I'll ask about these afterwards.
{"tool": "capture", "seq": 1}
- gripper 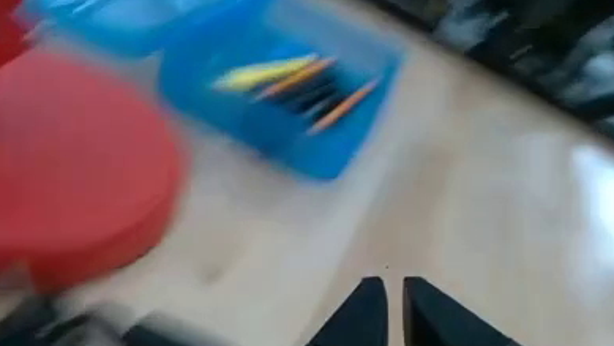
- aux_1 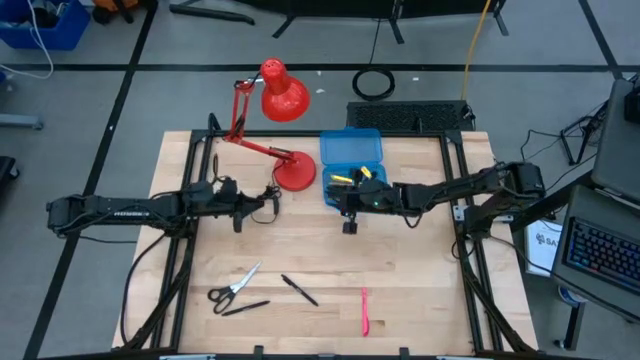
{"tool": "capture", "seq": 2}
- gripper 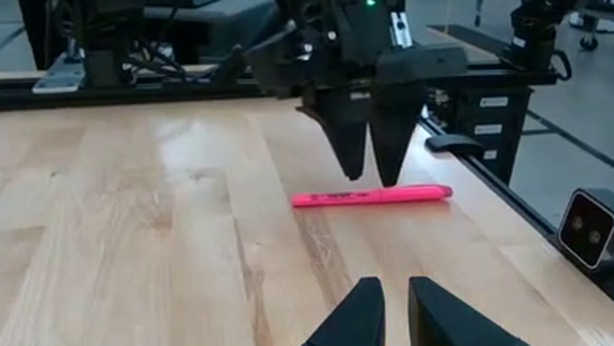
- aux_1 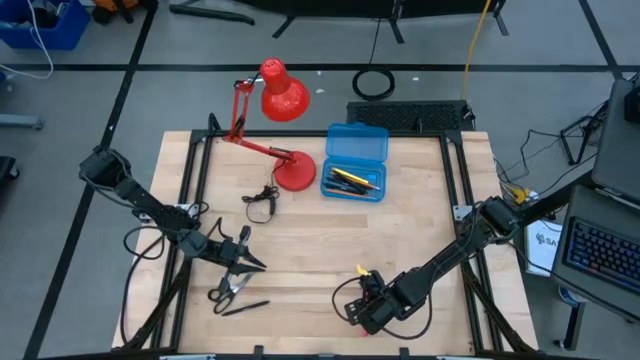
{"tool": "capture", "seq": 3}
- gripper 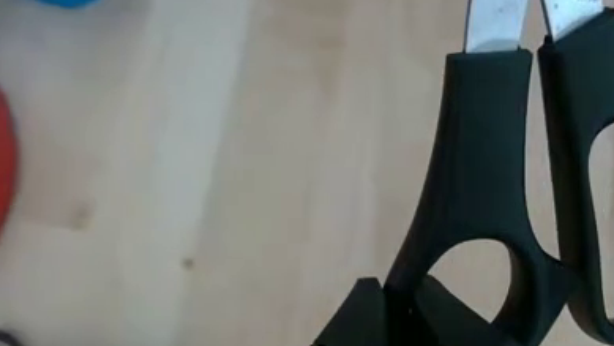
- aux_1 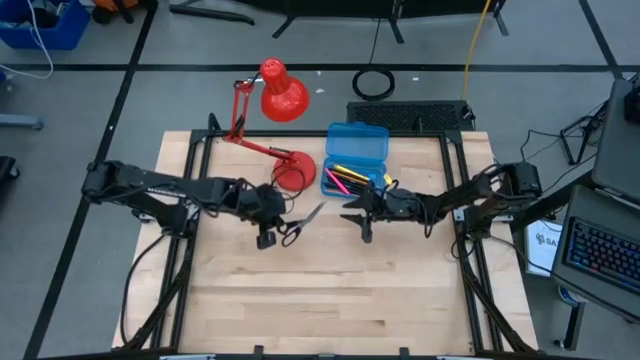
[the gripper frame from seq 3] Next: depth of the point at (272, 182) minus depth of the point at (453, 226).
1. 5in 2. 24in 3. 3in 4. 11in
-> 1
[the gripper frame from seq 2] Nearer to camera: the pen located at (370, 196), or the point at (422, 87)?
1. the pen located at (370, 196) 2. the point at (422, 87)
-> 2
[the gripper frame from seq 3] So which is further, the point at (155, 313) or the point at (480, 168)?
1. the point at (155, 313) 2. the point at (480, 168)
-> 1
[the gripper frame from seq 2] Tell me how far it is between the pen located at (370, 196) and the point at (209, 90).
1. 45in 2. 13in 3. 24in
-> 2
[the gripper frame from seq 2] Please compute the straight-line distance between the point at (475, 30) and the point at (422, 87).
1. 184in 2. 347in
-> 1
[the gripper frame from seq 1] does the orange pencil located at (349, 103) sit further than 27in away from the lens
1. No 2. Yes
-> 1
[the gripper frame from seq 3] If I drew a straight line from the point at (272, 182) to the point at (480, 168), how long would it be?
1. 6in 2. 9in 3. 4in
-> 1
